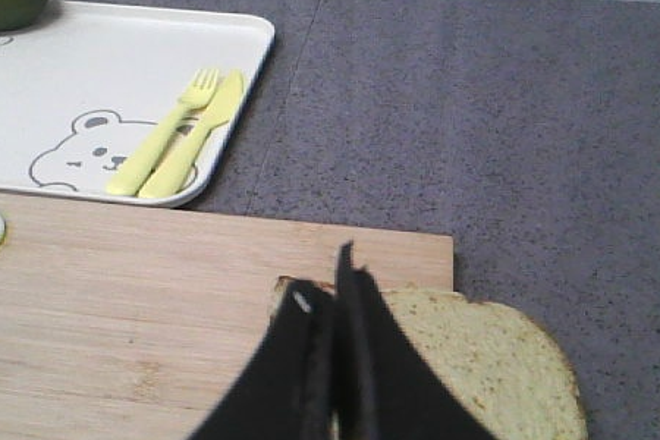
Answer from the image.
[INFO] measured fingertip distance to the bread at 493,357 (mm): 240
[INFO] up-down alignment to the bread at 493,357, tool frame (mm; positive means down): 141
